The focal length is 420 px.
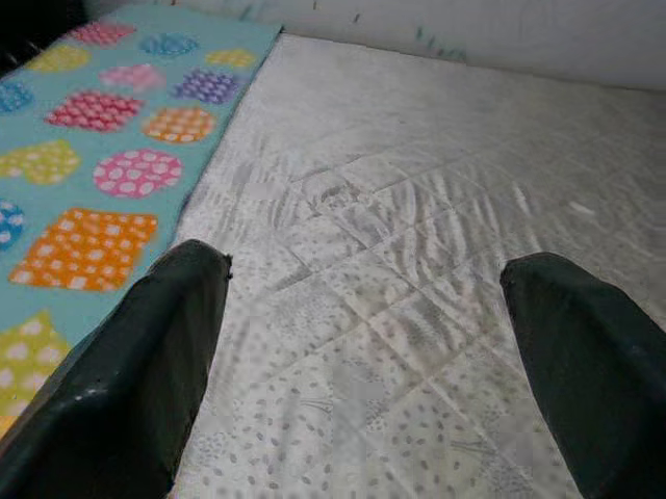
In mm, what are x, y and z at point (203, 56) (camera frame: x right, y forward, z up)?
(-301, 999, 450)

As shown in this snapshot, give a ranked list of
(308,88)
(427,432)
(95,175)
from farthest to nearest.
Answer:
(308,88) > (95,175) > (427,432)

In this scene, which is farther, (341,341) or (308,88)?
(308,88)

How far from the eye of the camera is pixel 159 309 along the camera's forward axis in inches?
2.68

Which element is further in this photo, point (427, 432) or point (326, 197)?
point (326, 197)

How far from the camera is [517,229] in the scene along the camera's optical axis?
68.1cm

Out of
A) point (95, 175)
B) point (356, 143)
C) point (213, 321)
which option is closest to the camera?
point (213, 321)

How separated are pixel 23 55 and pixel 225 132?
536 mm

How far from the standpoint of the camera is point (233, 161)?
71.9 centimetres

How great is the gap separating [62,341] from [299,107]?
0.63m

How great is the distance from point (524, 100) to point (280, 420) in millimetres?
1017

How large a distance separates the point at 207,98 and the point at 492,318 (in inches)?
26.88

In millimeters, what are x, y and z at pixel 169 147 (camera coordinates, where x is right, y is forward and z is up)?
(-275, 722, 171)

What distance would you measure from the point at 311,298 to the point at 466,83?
85.0 cm

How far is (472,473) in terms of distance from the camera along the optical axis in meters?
0.40

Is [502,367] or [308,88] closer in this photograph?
[502,367]

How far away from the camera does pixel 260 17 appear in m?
1.22

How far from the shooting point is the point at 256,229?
0.61 m

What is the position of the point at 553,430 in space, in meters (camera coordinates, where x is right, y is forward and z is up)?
(0.044, 0.084, -0.036)

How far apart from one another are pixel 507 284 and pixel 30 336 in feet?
1.64

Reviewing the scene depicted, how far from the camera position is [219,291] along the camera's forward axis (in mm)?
93

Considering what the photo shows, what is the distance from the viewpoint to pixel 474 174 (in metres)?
0.79

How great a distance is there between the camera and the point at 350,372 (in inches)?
18.11
